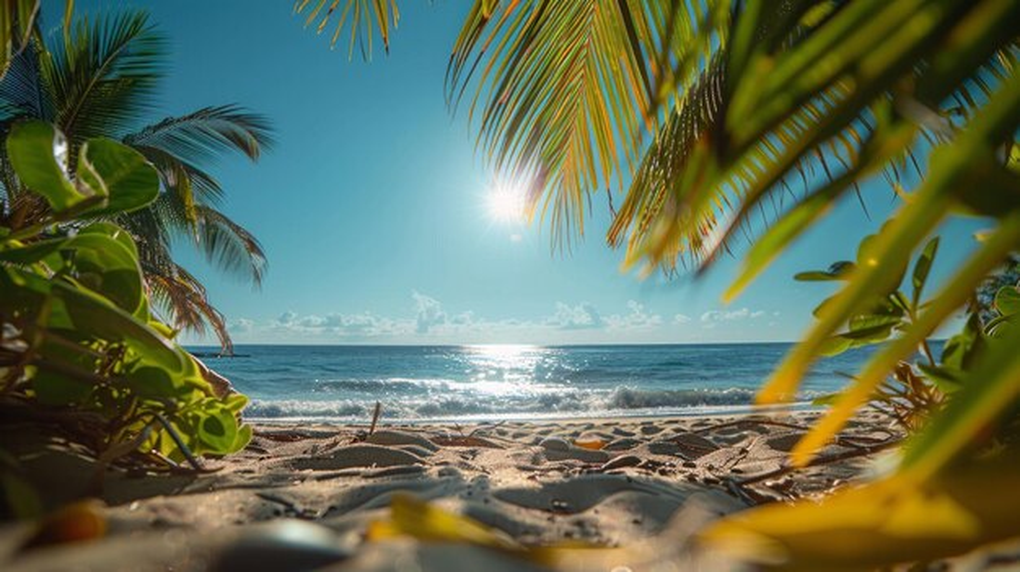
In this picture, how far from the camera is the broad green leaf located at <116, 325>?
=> approx. 19.7 inches
